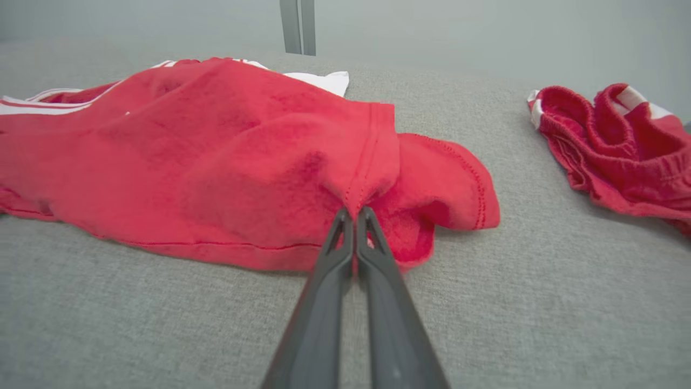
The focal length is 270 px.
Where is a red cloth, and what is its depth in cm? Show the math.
Position in the image: (121, 161)
Edges: (233, 264), (263, 69)
Size in the image = √((263 - 233)² + (264 - 69)²) = 197 px
Physical size ≈ 11.7 cm
Distance from the camera = focal length · physical size / size in the image = 270 · 11.7 / 197 = 16.0 cm
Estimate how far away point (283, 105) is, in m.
0.161
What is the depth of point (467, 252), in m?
0.159
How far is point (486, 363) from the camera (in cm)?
12.4
